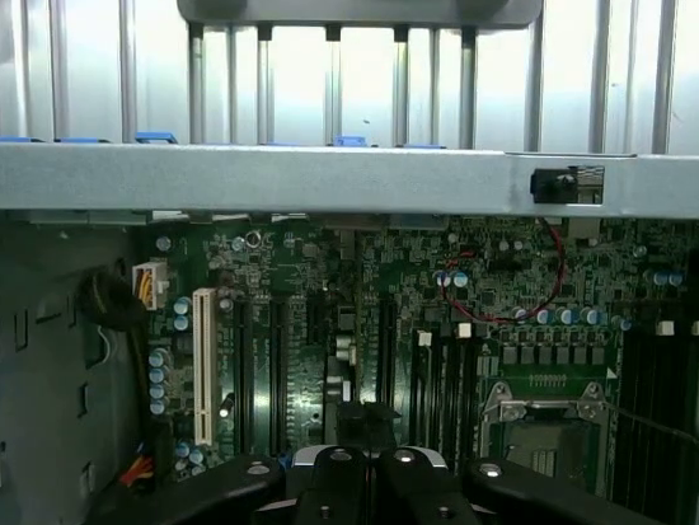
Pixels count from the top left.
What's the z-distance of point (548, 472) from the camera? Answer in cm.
29.8 centimeters
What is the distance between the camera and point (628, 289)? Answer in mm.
292 millimeters
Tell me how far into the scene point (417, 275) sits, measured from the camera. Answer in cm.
28.5 centimeters
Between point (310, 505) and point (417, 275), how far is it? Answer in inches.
8.1 inches
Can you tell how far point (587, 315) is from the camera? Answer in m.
0.284 meters
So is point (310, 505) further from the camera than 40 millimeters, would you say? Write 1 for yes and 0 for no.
1
